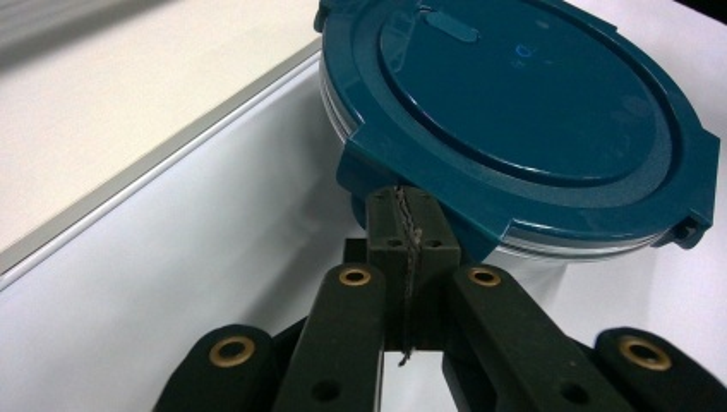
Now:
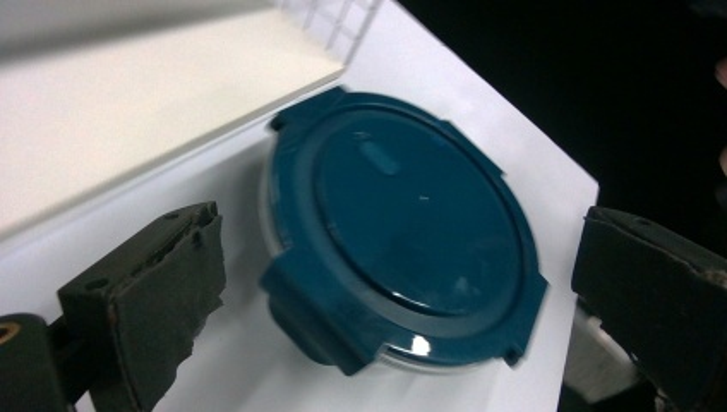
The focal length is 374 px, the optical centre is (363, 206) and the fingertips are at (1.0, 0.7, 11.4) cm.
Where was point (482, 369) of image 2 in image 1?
[650, 252]
